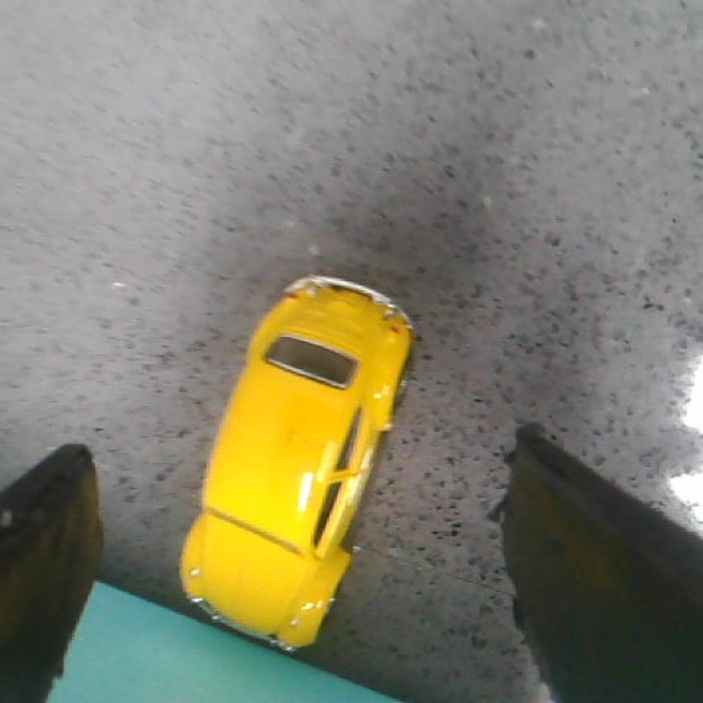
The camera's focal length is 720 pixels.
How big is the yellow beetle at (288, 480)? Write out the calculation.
Actual size ≈ 10.3 cm
Endpoints: (243, 630), (349, 281)
Apparent size = √((349 - 243)² + (630 - 281)²) = 365 px
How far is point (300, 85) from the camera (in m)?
0.226
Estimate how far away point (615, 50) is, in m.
0.197
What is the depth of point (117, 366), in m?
0.245
